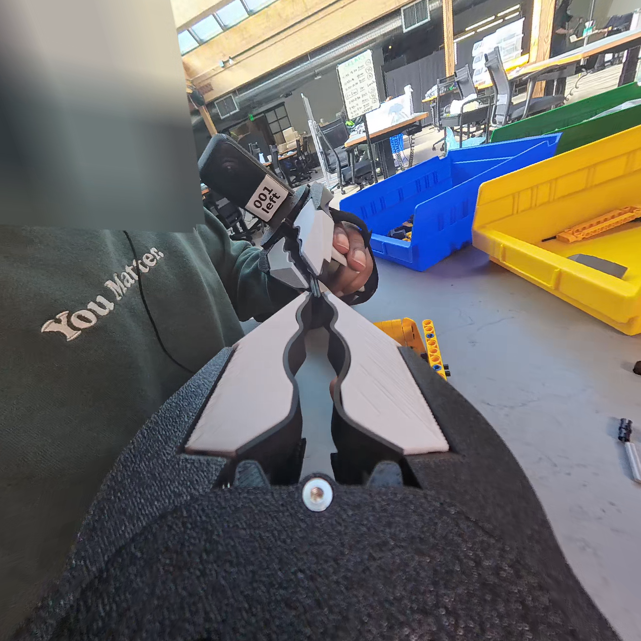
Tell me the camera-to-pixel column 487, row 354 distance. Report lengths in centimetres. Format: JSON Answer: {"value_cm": 25.6}
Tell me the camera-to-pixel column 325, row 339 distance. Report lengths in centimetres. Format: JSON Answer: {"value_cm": 35.5}
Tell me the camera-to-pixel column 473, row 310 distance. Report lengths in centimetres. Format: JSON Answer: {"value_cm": 30.9}
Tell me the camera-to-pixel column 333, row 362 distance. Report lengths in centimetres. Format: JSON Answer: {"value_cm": 11.2}
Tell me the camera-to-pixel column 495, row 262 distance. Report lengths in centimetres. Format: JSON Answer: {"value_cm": 36.9}
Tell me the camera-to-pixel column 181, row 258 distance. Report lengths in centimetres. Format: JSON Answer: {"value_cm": 27.5}
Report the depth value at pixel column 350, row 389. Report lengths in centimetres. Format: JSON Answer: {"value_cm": 7.9}
